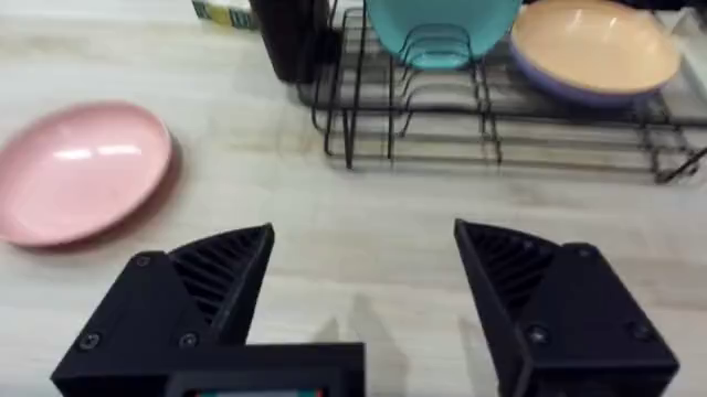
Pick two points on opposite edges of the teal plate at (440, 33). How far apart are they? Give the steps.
Actual span ~ 14.7 cm
Edges: (378, 34), (504, 34)
Apparent span = 504 - 378 = 126 px
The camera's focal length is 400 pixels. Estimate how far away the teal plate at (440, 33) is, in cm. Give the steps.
Distance from the camera = focal length * actual span / apparent span = 400 * 14.7 / 126 = 46.7 cm
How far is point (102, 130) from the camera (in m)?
0.445
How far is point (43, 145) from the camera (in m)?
0.427
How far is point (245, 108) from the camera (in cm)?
46.8
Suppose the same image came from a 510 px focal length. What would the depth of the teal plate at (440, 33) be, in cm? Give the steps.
Distance from the camera = focal length * actual span / apparent span = 510 * 14.7 / 126 = 59.5 cm
